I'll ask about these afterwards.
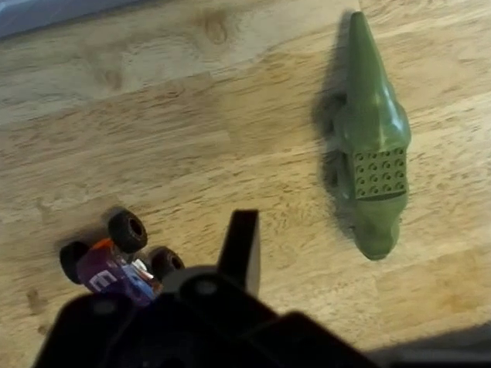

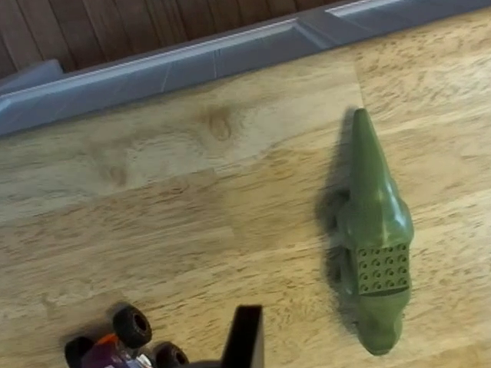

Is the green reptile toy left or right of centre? right
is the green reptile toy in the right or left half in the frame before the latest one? right
